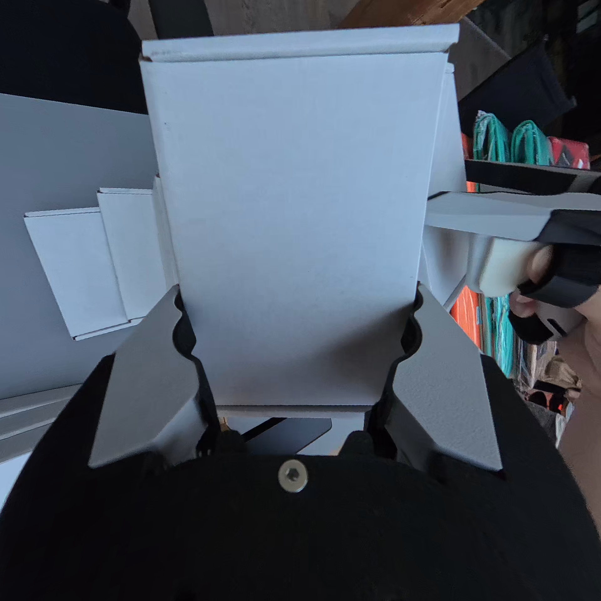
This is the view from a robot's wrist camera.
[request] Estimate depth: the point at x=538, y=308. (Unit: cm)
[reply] 17.3
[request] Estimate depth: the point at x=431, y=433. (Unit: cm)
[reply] 6.1
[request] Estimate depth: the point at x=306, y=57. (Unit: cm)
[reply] 8.0
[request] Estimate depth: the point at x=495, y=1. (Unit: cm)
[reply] 274.1
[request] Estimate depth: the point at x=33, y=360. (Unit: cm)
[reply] 33.1
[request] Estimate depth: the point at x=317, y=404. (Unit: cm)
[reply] 13.4
